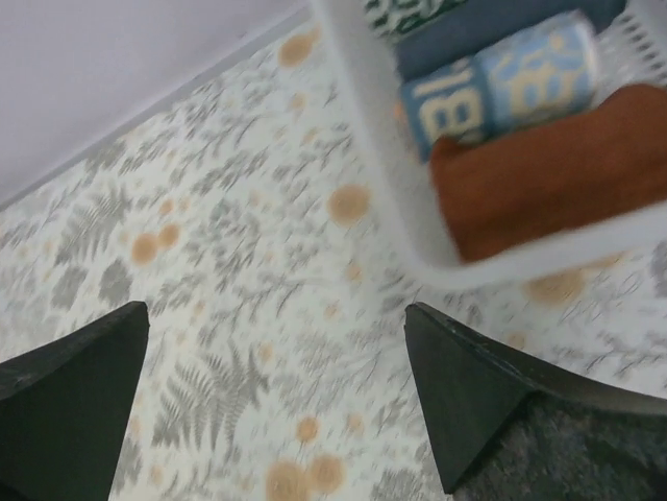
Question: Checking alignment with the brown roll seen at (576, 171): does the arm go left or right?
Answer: My answer: right.

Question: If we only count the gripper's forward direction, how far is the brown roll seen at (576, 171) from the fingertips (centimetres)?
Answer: 14 centimetres more.

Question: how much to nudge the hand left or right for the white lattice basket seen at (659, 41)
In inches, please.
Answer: Should be 11 inches right.

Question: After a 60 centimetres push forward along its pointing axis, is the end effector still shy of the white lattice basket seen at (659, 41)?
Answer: No.

